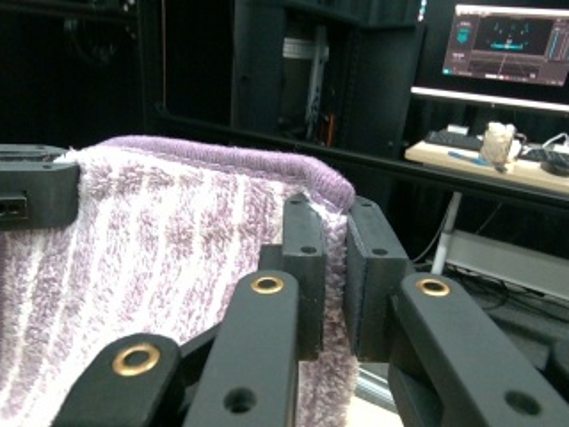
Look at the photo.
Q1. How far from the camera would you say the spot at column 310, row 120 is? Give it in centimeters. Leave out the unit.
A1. 200.6

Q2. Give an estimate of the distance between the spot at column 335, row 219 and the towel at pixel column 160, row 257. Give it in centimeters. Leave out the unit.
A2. 7.2

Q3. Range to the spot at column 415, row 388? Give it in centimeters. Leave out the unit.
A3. 6.6

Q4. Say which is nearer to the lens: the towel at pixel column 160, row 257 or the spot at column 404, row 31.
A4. towel at pixel column 160, row 257

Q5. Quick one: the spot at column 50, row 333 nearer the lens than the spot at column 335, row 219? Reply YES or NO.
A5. NO.

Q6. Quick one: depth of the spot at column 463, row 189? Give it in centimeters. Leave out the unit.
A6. 90.7

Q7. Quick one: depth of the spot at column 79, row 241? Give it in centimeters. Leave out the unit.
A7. 15.1

